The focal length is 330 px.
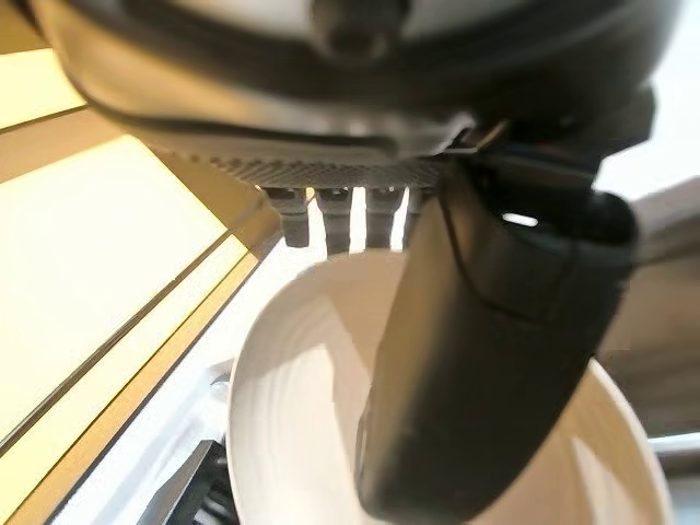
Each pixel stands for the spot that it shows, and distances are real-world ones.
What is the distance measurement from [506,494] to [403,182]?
0.12 metres

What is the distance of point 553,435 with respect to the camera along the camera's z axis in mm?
109

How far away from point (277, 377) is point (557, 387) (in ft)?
0.37

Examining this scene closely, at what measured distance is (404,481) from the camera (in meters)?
0.07

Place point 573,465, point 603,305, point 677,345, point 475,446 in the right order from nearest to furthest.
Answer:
1. point 603,305
2. point 475,446
3. point 573,465
4. point 677,345

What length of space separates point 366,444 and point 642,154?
0.578 ft

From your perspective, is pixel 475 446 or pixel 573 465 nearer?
pixel 475 446

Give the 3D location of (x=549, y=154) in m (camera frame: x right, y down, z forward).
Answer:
(0.026, -0.018, 0.048)

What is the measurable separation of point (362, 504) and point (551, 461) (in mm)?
65

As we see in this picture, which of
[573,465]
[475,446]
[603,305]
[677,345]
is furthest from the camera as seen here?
[677,345]

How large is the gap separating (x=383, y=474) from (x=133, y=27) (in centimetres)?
9.2

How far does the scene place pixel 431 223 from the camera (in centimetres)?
5.7

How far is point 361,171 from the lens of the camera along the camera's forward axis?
0.07m

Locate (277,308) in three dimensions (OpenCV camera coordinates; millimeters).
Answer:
(-34, 12, 132)

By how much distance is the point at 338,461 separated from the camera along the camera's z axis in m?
0.13

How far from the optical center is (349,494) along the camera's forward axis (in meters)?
0.14

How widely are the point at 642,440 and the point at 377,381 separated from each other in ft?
0.25

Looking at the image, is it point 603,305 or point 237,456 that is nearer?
point 603,305

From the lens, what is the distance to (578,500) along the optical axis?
0.348ft

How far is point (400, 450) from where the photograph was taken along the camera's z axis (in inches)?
2.73

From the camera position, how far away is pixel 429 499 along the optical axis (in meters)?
0.08

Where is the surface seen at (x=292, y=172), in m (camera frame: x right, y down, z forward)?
(-0.017, -0.025, 0.077)

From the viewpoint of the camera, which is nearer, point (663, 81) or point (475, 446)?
point (475, 446)
